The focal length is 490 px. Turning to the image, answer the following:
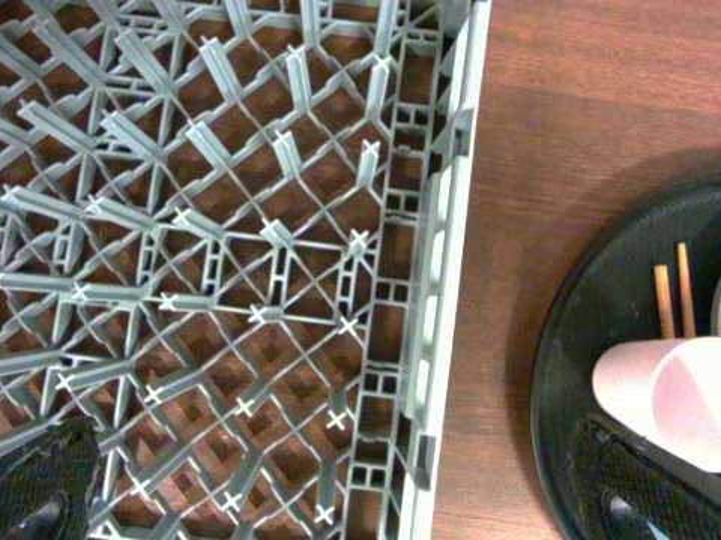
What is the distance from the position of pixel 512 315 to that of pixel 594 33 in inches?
9.37

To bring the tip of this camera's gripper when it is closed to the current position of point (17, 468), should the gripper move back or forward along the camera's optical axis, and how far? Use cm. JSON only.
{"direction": "back", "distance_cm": 2.5}

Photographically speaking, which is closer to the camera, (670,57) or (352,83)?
(352,83)

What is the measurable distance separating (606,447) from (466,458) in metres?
0.308

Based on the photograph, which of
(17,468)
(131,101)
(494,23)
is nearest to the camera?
(17,468)

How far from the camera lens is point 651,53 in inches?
15.77

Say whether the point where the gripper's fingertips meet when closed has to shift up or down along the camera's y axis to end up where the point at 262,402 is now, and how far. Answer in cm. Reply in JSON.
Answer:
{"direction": "down", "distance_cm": 5.8}

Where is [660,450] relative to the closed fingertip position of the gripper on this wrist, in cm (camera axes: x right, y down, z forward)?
(5.2, -0.6, -1.8)

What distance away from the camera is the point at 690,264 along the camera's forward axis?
38.4 cm

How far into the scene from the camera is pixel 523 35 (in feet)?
1.305

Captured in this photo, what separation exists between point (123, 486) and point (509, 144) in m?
0.392

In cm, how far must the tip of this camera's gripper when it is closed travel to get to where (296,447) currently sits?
28.4

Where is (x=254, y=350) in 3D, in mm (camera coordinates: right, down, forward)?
(-80, 60, 365)

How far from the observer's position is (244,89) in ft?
1.210

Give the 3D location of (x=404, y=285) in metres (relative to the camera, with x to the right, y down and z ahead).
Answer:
(0.032, 0.012, 0.362)

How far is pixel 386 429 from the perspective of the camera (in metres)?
0.358

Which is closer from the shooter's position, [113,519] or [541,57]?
[113,519]

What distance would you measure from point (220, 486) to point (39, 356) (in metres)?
0.158

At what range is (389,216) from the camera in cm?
36.8

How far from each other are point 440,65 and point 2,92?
337 millimetres

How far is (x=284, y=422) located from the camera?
14.19 inches

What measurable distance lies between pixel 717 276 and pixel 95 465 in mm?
437

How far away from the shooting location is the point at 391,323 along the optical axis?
1.201ft

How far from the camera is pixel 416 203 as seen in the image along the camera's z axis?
1.208 ft

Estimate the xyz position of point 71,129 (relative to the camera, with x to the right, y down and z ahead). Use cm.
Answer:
(-20.4, -9.9, 33.2)

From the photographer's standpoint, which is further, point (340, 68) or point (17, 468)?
point (340, 68)

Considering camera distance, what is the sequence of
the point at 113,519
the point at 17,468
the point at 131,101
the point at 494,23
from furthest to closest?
the point at 494,23, the point at 131,101, the point at 113,519, the point at 17,468
